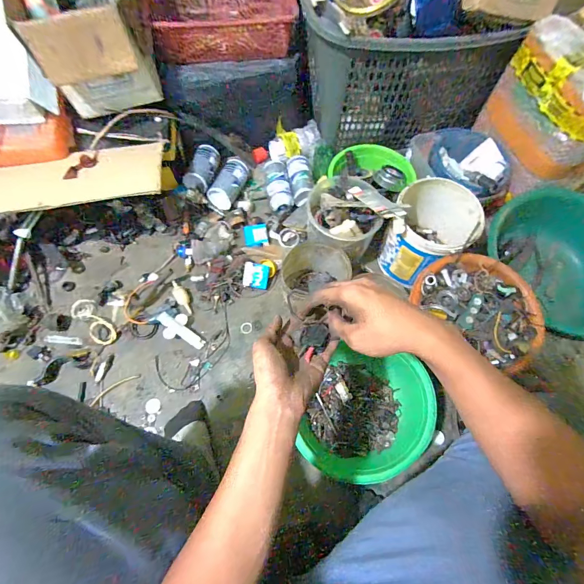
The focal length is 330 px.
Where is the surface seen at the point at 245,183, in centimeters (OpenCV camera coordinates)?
(-12.3, -28.8, 93.5)

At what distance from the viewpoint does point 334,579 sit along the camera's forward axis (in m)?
0.35

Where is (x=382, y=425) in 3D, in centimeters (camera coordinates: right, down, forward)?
(18.8, 27.7, 64.7)

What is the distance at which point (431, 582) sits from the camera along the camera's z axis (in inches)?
12.18

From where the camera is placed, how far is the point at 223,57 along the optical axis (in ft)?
2.78

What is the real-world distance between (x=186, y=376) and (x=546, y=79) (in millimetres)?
960

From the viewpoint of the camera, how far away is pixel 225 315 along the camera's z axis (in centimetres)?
79.4

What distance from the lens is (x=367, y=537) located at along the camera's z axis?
370mm

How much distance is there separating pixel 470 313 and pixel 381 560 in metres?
0.41

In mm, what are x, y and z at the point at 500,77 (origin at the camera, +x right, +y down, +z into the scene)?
(472, -477, 770)

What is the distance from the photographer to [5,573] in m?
0.28

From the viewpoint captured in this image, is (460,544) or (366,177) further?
(366,177)

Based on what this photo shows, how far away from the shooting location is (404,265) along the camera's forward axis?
751 millimetres

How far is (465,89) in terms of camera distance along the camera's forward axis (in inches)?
32.03

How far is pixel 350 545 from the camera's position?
369 millimetres

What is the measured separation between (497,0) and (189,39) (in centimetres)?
63.2

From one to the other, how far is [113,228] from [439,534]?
91.9 centimetres

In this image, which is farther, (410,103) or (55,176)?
(410,103)

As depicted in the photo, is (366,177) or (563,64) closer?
(563,64)

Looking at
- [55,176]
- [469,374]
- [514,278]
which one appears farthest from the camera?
[55,176]

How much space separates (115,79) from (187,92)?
0.516 feet

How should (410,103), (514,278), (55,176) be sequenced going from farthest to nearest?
(410,103) > (55,176) > (514,278)

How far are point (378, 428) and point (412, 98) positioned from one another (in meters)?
0.79
